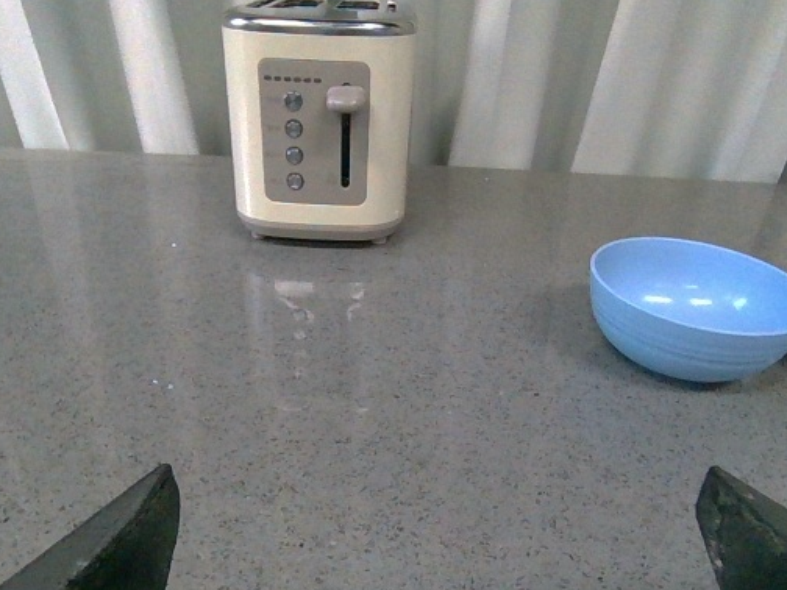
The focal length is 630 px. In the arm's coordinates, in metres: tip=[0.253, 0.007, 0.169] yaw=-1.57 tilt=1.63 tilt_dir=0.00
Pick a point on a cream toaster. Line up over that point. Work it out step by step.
Cream toaster: at (317, 66)
Going straight down, the gripper lands: below the picture
Gap right in the picture ≈ -0.049 m
Gap up in the picture ≈ 0.421 m
Picture right, in the arm's axes = (cos(yaw), sin(yaw)) = (cos(-1.57), sin(-1.57)) = (0.001, -1.000)
Picture up, in the arm's axes = (-sin(yaw), cos(yaw)) = (1.000, 0.001)
Move = gap right × picture right + gap up × picture up = -0.049 × (0.001, -1.000) + 0.421 × (1.000, 0.001) = (0.421, 0.049) m
Goal = tip + move = (0.253, 0.007) + (0.421, 0.049) = (0.674, 0.056) m
Distance to move = √(0.421² + 0.049²) = 0.424 m
Lined up to begin with (within 0.02 m)? 0.424 ≥ 0.02, so no
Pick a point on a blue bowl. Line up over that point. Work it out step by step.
Blue bowl: at (695, 309)
Going straight down, the gripper lands: below the picture
Gap right in the picture ≈ 0.221 m
Gap up in the picture ≈ 0.320 m
Picture right, in the arm's axes = (cos(yaw), sin(yaw)) = (cos(-1.57), sin(-1.57)) = (0.001, -1.000)
Picture up, in the arm's axes = (-sin(yaw), cos(yaw)) = (1.000, 0.001)
Move = gap right × picture right + gap up × picture up = 0.221 × (0.001, -1.000) + 0.320 × (1.000, 0.001) = (0.320, -0.221) m
Goal = tip + move = (0.253, 0.007) + (0.320, -0.221) = (0.573, -0.214) m
Distance to move = √(0.320² + (-0.221)²) = 0.389 m
Lined up to begin with (within 0.02 m)? 0.389 ≥ 0.02, so no
